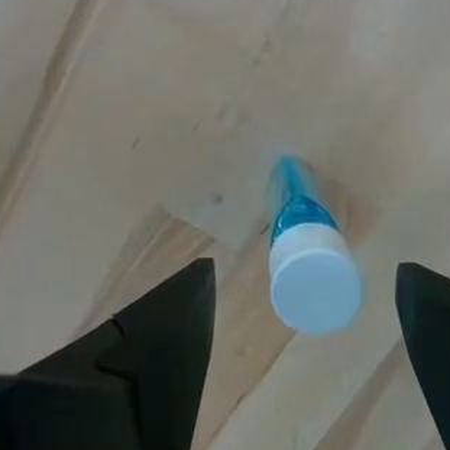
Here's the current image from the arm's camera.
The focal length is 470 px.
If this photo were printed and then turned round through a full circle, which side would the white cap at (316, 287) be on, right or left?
right
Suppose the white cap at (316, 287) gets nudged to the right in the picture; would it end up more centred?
no
